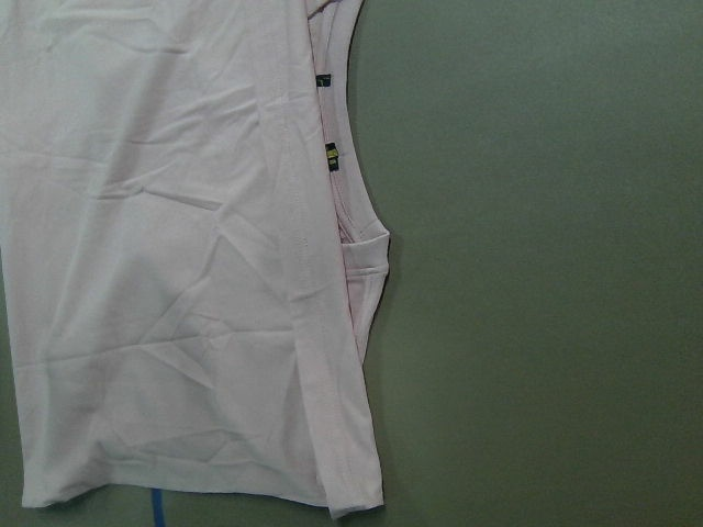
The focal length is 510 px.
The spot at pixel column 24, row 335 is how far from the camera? It's roughly 422 millimetres from the lens.
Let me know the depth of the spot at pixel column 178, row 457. The depth is 363 millimetres.
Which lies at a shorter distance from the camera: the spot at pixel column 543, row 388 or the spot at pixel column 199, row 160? Pretty sure it's the spot at pixel column 543, row 388.
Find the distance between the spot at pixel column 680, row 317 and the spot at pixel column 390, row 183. The distance is about 169 millimetres.
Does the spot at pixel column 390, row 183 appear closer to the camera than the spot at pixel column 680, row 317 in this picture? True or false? false
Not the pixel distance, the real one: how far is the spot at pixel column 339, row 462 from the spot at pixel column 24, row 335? Roughly 295 millimetres in a straight line.
